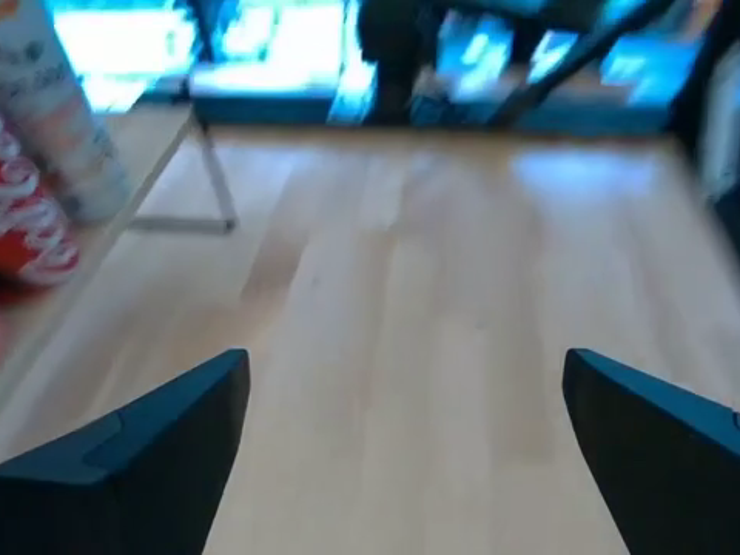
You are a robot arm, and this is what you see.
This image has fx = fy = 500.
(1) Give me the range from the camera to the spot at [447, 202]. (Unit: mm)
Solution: Estimated at 564mm.
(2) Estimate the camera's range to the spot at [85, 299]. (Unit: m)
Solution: 0.486m, roughly.
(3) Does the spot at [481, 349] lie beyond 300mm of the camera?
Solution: yes
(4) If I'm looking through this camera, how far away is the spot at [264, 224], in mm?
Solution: The depth is 552mm.
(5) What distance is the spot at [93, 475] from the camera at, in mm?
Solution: 55mm, roughly.
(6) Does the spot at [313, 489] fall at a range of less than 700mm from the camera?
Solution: yes
